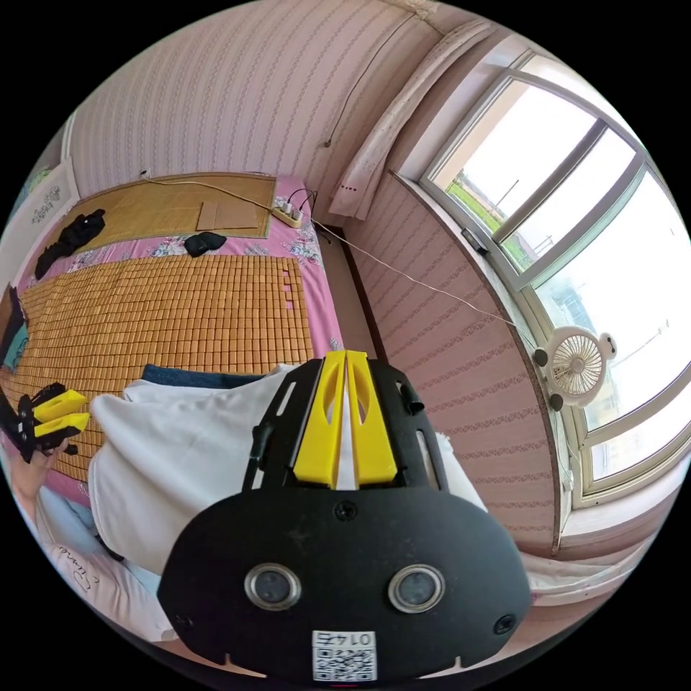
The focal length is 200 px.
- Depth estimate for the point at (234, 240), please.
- 25.5 inches
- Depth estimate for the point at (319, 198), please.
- 51.6 inches
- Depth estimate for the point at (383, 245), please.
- 46.6 inches
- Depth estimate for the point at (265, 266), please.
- 25.5 inches
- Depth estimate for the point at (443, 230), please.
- 29.9 inches
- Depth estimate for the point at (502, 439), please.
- 22.7 inches
